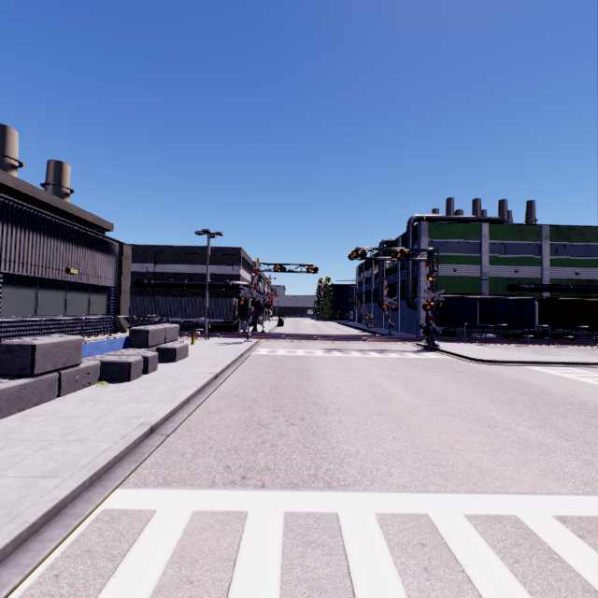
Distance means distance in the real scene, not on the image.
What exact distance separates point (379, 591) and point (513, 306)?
126 ft

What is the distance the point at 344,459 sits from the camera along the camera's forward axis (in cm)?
637

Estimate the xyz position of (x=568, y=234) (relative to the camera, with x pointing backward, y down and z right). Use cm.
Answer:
(-3953, -846, 3564)

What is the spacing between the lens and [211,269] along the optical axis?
38.8 m

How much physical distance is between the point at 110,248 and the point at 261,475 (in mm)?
15229

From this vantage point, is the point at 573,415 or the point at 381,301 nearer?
the point at 573,415

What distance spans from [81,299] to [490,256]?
43726 millimetres

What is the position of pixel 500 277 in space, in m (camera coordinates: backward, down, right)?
(-39.16, -2.75, 26.37)

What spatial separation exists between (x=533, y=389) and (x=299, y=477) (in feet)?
41.0

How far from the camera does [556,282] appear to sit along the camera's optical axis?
39.2 metres

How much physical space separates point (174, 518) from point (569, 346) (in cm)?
3850

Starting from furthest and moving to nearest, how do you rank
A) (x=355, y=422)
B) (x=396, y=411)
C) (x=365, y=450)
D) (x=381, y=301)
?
(x=381, y=301) > (x=396, y=411) > (x=355, y=422) > (x=365, y=450)

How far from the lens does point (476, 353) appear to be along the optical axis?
73.0 feet

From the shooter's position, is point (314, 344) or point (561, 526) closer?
point (561, 526)

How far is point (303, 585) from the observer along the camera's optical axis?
342cm

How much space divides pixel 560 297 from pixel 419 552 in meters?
43.5

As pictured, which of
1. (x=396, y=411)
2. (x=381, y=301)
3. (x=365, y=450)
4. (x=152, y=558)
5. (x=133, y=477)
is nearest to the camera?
(x=152, y=558)

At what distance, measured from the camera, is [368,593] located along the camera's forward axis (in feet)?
11.0

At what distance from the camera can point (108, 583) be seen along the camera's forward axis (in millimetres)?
3389

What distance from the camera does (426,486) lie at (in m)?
5.44

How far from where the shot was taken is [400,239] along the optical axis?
47.1 metres

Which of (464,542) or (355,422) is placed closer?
(464,542)

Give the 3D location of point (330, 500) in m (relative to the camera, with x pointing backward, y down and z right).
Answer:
(-4.97, 3.35, 0.52)
